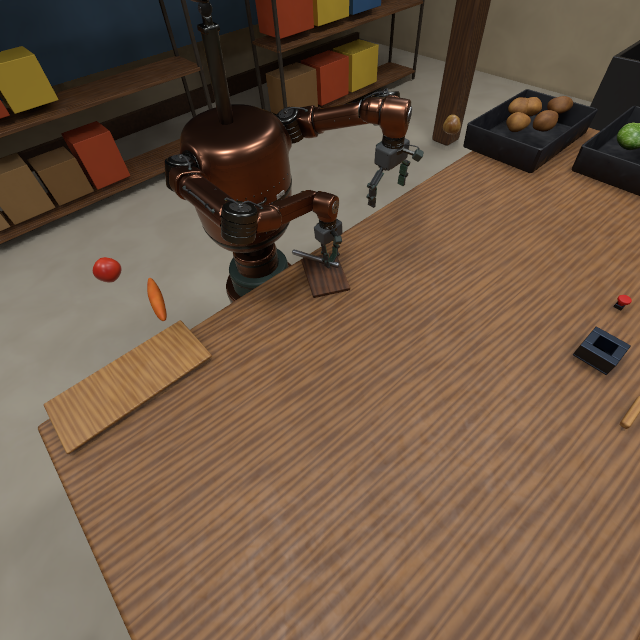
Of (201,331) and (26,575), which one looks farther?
(26,575)

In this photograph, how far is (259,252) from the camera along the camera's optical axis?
180.8 centimetres

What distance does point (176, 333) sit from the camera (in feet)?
4.57

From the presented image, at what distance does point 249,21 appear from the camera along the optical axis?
3.45 meters

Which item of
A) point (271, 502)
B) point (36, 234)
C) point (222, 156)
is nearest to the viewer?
point (271, 502)

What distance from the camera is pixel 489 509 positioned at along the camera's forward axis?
1003 mm

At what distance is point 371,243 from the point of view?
1683 millimetres

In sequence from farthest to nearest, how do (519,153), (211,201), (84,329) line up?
(84,329) > (519,153) > (211,201)

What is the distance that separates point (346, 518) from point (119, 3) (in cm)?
465.8

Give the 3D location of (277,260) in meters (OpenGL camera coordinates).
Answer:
(-0.209, 0.292, -1.902)

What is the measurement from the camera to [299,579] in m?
0.93

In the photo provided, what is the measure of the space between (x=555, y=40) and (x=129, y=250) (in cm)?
474.0

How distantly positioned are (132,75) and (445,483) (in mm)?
3722

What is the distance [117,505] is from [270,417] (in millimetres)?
469

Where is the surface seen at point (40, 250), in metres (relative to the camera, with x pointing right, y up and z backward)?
(-2.169, 0.539, -3.006)

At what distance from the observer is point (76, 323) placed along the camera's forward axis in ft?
8.25

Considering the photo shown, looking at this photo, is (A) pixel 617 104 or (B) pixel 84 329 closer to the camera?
(B) pixel 84 329

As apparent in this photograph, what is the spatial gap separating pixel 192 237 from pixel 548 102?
248.8 cm

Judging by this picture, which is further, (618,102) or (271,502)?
(618,102)

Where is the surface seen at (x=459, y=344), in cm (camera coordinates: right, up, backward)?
(47.9, -8.4, -132.9)

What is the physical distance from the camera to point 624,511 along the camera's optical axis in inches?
38.77

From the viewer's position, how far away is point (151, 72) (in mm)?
3178

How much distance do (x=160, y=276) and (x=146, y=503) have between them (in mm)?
1996
